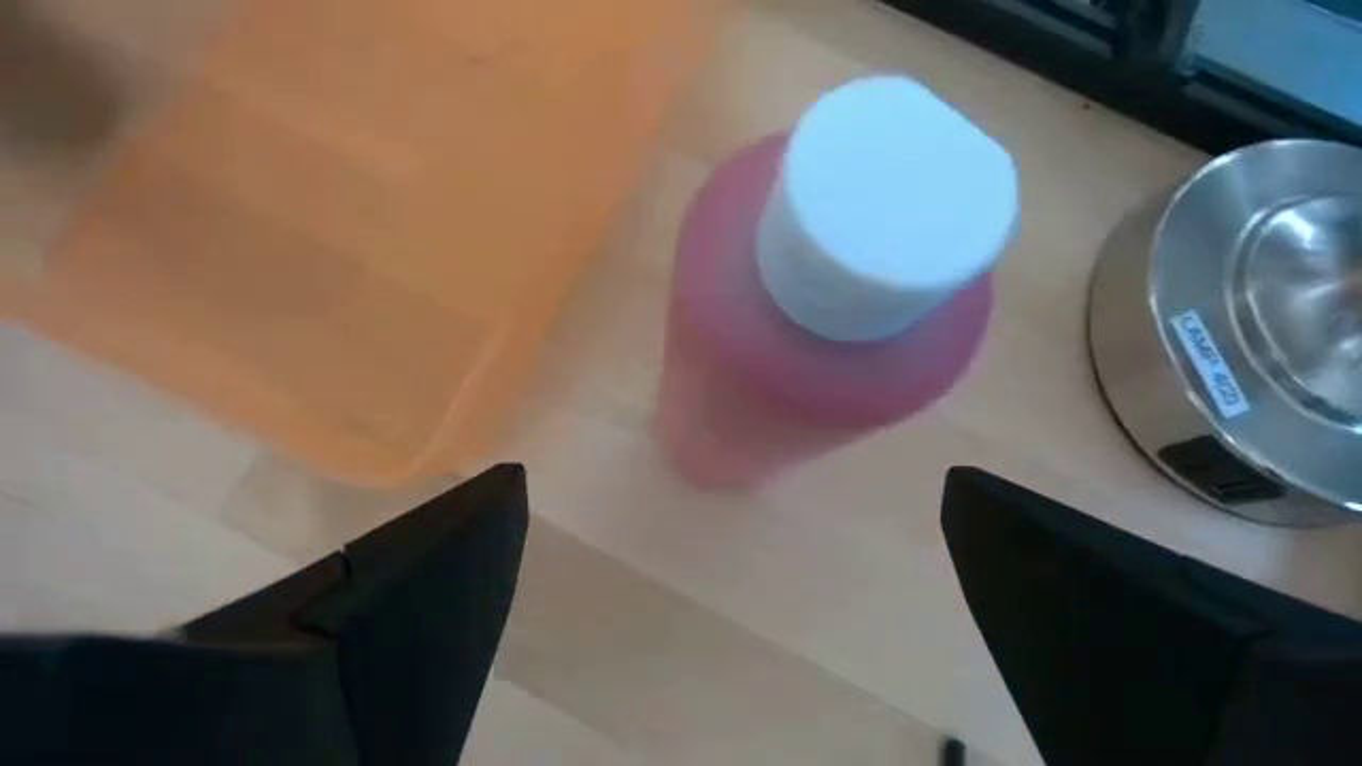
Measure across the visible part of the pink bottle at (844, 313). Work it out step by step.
True size ≈ 4.9 cm
Edges: (739, 154), (910, 414)
Size in the image = √((910 - 739)² + (414 - 154)²) = 311 px
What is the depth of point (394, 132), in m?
0.254
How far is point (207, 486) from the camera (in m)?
0.221
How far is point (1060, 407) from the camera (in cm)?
24.3
